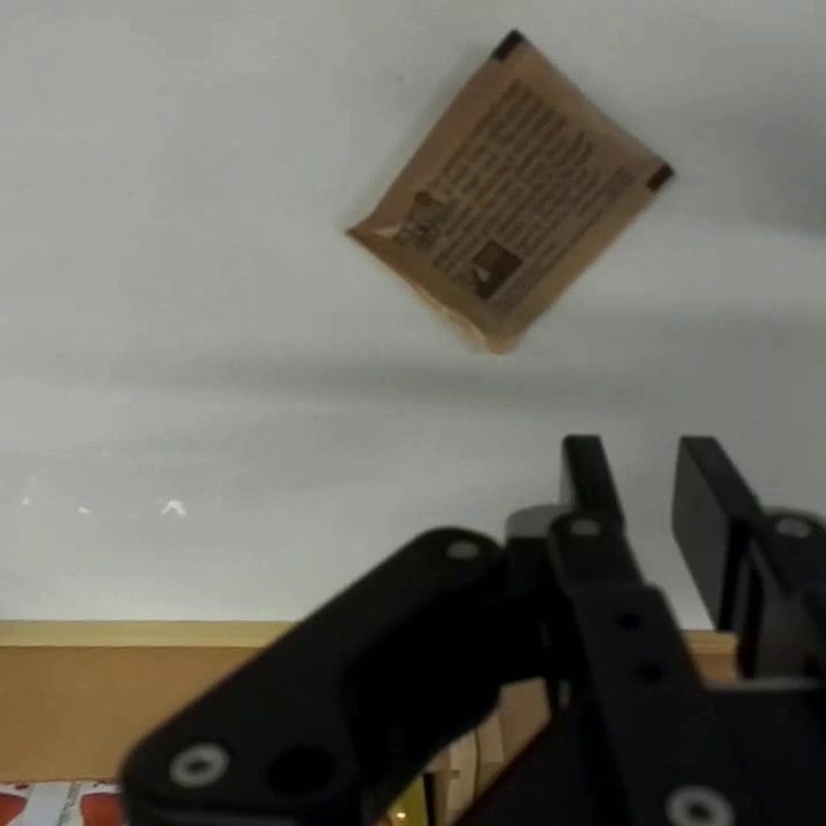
width of the tan square near (506,196) in scene ... 0.06 meters
